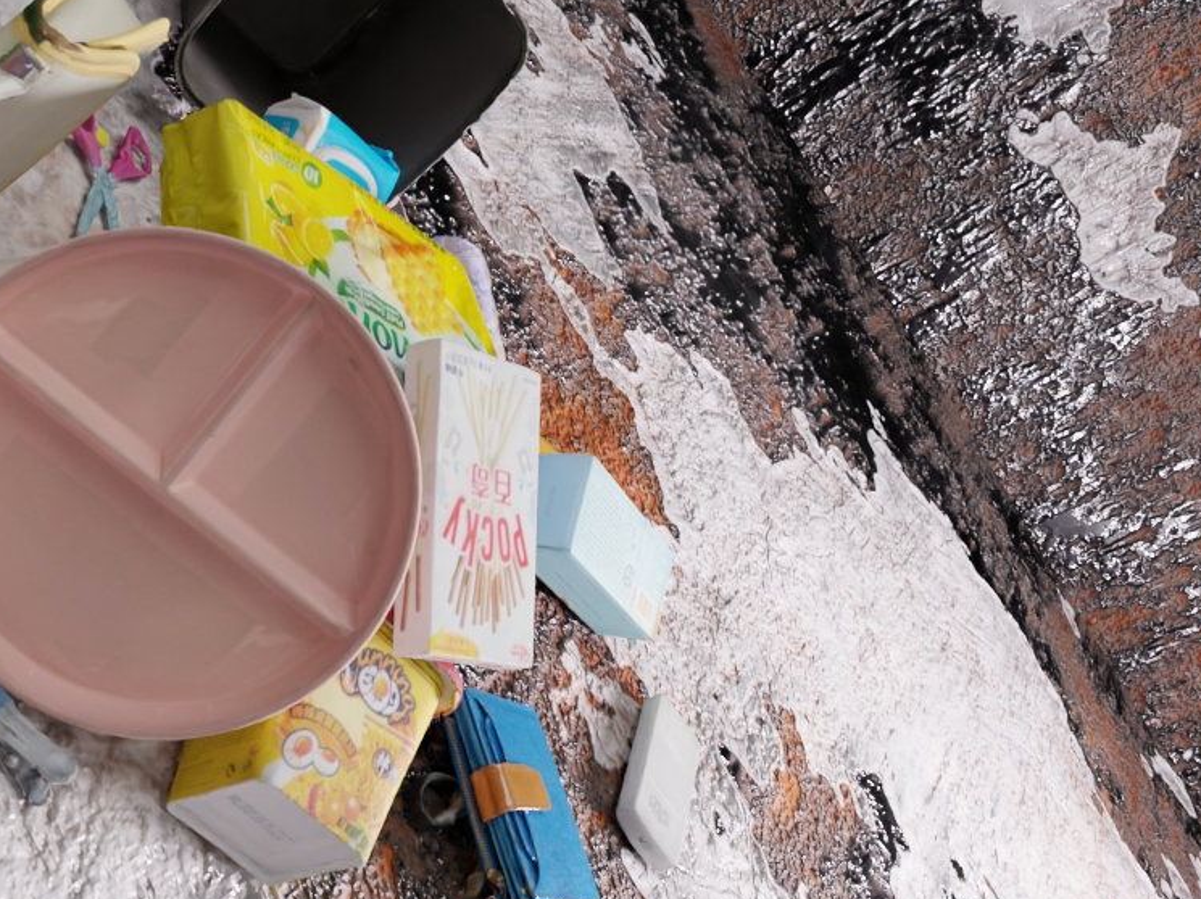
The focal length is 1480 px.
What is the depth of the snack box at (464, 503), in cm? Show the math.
Edges: (477, 350), (460, 664)
Physical span ≈ 15.8 cm
Span in pixels = √((477 − 460)² + (664 − 350)²) = 314 px
Depth = focal length × physical span ÷ span in pixels = 1480 × 15.8 ÷ 314 = 74.5 cm
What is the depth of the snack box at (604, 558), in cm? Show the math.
Edges: (594, 457), (595, 632)
Physical span ≈ 12.8 cm
Span in pixels = √((595 − 594)² + (632 − 457)²) = 175 px
Depth = focal length × physical span ÷ span in pixels = 1480 × 12.8 ÷ 175 = 108.3 cm
